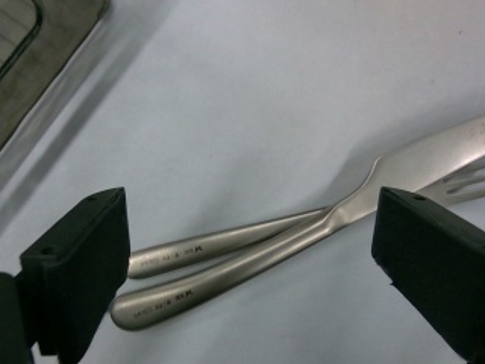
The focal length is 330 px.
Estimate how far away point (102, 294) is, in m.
0.079
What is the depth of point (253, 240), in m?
0.156
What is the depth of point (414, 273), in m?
0.082
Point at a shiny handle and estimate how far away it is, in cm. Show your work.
Pixel: (144, 307)
Edge pixels: (114, 319), (343, 223)
Apparent span = √((343 - 114)² + (319 - 223)²) = 248 px
True span ≈ 11.4 cm
Distance = focal length · true span / apparent span = 330 · 11.4 / 248 = 15.2 cm
